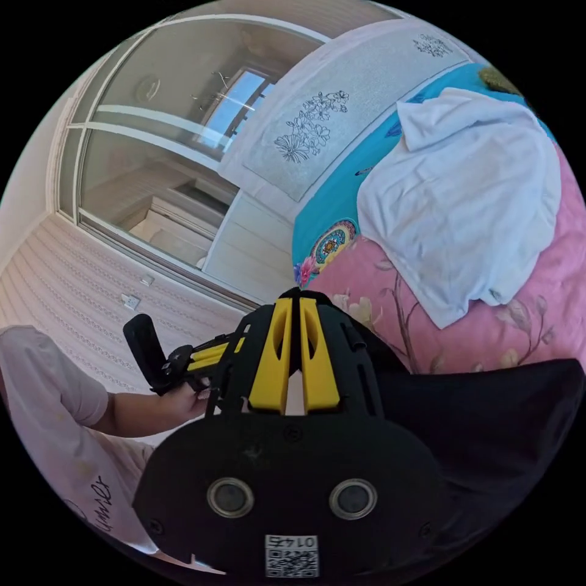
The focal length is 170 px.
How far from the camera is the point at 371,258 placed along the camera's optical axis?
0.276 meters

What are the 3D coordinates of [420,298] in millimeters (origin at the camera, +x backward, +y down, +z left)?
(-173, 1, -152)

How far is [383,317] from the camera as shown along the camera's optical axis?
0.215 metres

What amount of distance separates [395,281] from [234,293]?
1.287 meters

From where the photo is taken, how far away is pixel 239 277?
4.067 feet

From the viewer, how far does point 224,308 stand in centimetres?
137.3

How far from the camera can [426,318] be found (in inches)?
6.36

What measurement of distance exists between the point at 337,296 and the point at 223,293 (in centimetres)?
122.2

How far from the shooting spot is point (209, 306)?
129.1cm

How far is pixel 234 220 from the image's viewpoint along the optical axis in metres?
0.918

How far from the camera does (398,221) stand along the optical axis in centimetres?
18.1

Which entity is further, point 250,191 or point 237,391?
point 250,191

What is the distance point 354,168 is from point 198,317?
1338 millimetres

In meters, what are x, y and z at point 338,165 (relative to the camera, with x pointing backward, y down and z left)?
(-0.591, -0.573, -0.189)

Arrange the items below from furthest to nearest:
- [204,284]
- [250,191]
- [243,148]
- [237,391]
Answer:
[204,284], [250,191], [243,148], [237,391]

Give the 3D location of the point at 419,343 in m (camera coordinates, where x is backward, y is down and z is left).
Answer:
(-0.159, 0.052, -0.141)

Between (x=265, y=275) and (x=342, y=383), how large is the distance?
3.944 feet

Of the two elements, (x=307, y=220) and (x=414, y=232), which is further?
(x=307, y=220)

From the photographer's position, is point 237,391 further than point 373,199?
No

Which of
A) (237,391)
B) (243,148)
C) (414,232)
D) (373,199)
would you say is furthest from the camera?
(243,148)

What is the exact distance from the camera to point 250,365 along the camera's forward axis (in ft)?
0.234

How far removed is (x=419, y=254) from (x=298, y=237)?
0.560 metres

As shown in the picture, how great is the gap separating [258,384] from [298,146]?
0.830 m
